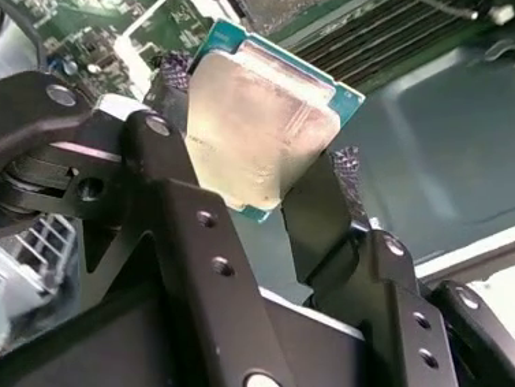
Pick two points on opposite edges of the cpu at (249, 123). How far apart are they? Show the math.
Real size: about 4.1 cm
Edge pixels: (187, 87), (313, 161)
Size in pixels = sqrt((313 - 187)^2 + (161 - 87)^2) = 146 px
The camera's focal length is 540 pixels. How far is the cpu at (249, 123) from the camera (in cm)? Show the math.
Distance from the camera = focal length * real size / size in pixels = 540 * 4.1 / 146 = 15.2 cm
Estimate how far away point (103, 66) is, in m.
0.32
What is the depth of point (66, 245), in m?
0.36
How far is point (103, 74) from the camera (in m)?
0.33
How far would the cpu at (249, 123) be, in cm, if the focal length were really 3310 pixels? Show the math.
Distance from the camera = focal length * real size / size in pixels = 3310 * 4.1 / 146 = 93.0 cm
